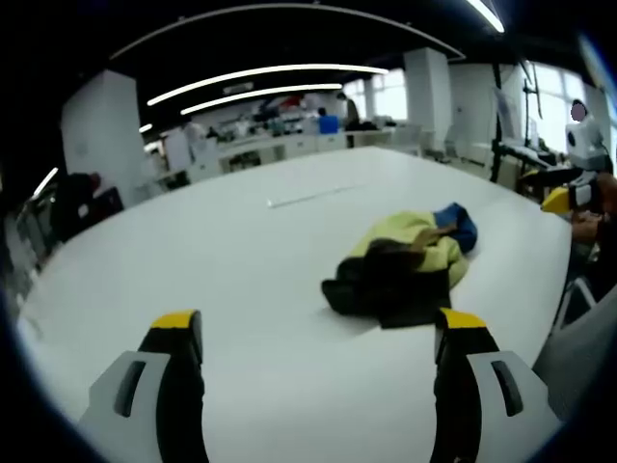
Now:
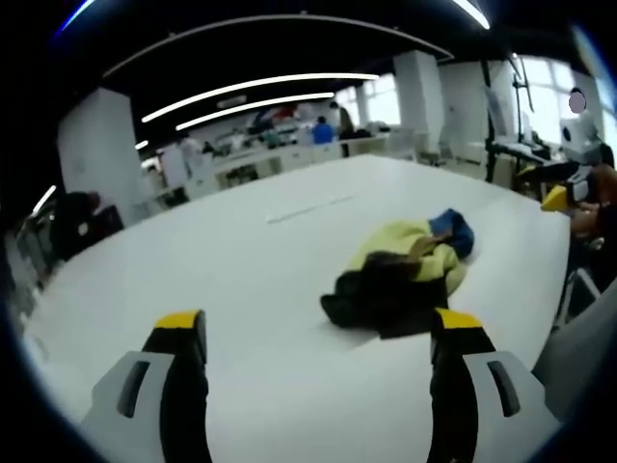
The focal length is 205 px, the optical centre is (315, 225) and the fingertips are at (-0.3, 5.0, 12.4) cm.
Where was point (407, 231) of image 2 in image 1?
[411, 222]
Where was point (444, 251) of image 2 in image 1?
[448, 243]
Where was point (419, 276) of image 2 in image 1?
[423, 266]
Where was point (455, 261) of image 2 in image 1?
[458, 255]
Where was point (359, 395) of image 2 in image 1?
[358, 387]
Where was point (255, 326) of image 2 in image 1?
[253, 311]
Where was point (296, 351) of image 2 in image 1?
[294, 338]
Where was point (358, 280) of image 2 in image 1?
[361, 267]
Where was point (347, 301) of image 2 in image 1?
[349, 288]
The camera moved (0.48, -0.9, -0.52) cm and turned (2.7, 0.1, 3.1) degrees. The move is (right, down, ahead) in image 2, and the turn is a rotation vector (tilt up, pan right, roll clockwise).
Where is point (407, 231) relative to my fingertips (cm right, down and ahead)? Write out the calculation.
In image 1: (411, 222)
Lens distortion: small
With the camera's turn undone = (411, 222) rotated by (-2.7, -0.1, -3.1) degrees = (411, 226)
Disparity in y = 226 − 231 = -5 px, too small to triangulate
Depth by eye ≈ 28.2 cm
Right of the camera ≈ 13.5 cm
Down from the camera ≈ 0.9 cm
From the fingertips = (right, down, depth) − fingertips = (13.5, 0.9, 28.2) − (-0.3, 5.0, 12.4) = (13.8, -4.1, 15.8) cm
Would the fingertips close on that exact spot? no
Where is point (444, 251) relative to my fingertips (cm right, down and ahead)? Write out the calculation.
In image 1: (448, 243)
Lens distortion: too large to triangulate
Depth by eye ≈ 23.5 cm
Right of the camera ≈ 17.4 cm
Down from the camera ≈ 3.4 cm
From the fingertips = (right, down, depth) − fingertips = (17.4, 3.4, 23.5) − (-0.3, 5.0, 12.4) = (17.7, -1.6, 11.1) cm
Would the fingertips close on that exact spot? no
